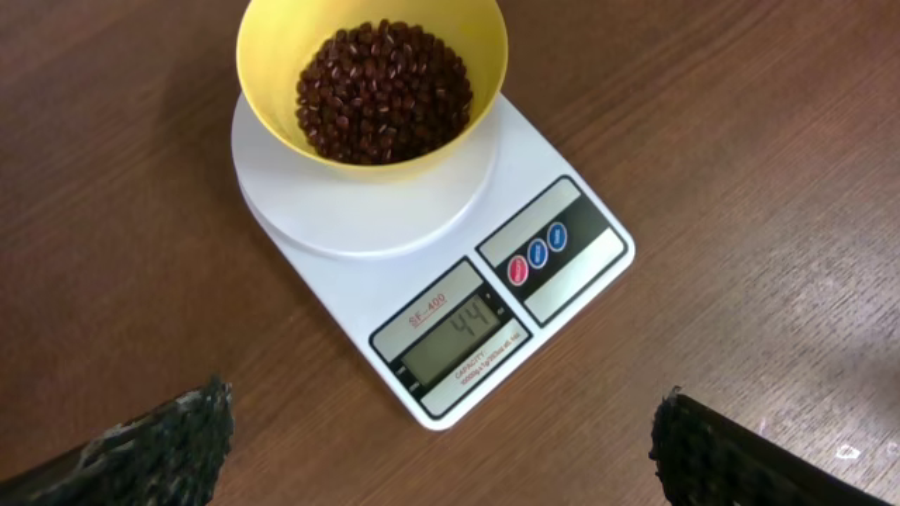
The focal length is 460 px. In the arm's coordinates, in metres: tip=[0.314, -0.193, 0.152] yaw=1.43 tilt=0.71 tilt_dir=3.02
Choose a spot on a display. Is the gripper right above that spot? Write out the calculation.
Display: pixel (457, 335)
Where the gripper would land: (453, 389)
Offset right in the picture ≈ 0.002 m
Offset up in the picture ≈ 0.028 m
Picture right, in the arm's axes = (cos(yaw), sin(yaw)) = (cos(1.43), sin(1.43)) = (0.140, 0.990)
Picture up, in the arm's axes = (-sin(yaw), cos(yaw)) = (-0.990, 0.140)
Move = offset right × picture right + offset up × picture up = 0.002 × (0.140, 0.990) + 0.028 × (-0.990, 0.140) = (-0.027, 0.006) m
New position = tip + move = (0.314, -0.193) + (-0.027, 0.006) = (0.287, -0.187) m
Distance to move = √((-0.027)² + 0.006²) = 0.028 m
Lined up (within 0.02 m)? 0.028 ≥ 0.02, so no
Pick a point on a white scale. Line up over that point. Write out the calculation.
White scale: pixel (452, 260)
Where the gripper would land: (453, 389)
Offset right in the picture ≈ 0.000 m
Offset up in the picture ≈ 0.066 m
Picture right, in the arm's axes = (cos(yaw), sin(yaw)) = (cos(1.43), sin(1.43)) = (0.140, 0.990)
Picture up, in the arm's axes = (-sin(yaw), cos(yaw)) = (-0.990, 0.140)
Move = offset right × picture right + offset up × picture up = 0.000 × (0.140, 0.990) + 0.066 × (-0.990, 0.140) = (-0.065, 0.009) m
New position = tip + move = (0.314, -0.193) + (-0.065, 0.009) = (0.249, -0.184) m
Distance to move = √((-0.065)² + 0.009²) = 0.066 m
Lined up to begin with (within 0.02 m)? 0.066 ≥ 0.02, so no
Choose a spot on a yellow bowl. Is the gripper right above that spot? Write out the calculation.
Yellow bowl: pixel (286, 26)
Where the gripper would land: (453, 389)
Offset right in the picture ≈ -0.081 m
Offset up in the picture ≈ 0.169 m
Picture right, in the arm's axes = (cos(yaw), sin(yaw)) = (cos(1.43), sin(1.43)) = (0.140, 0.990)
Picture up, in the arm's axes = (-sin(yaw), cos(yaw)) = (-0.990, 0.140)
Move = offset right × picture right + offset up × picture up = -0.081 × (0.140, 0.990) + 0.169 × (-0.990, 0.140) = (-0.179, -0.057) m
New position = tip + move = (0.314, -0.193) + (-0.179, -0.057) = (0.135, -0.250) m
Distance to move = √((-0.179)² + (-0.057)²) = 0.188 m
Lined up (within 0.02 m)? 0.188 ≥ 0.02, so no
